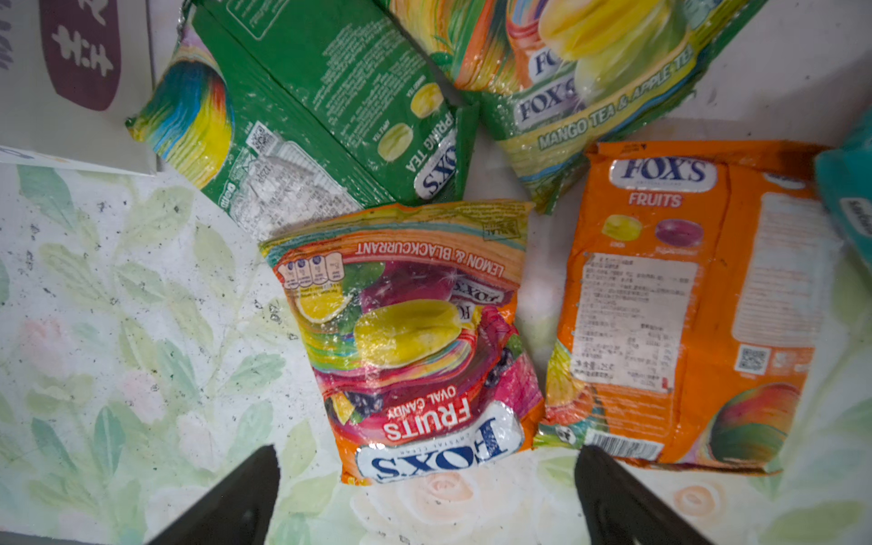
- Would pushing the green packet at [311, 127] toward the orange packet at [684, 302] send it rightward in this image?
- yes
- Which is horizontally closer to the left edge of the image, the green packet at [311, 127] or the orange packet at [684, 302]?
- the green packet
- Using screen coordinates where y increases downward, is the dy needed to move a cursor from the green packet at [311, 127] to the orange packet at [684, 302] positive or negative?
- positive
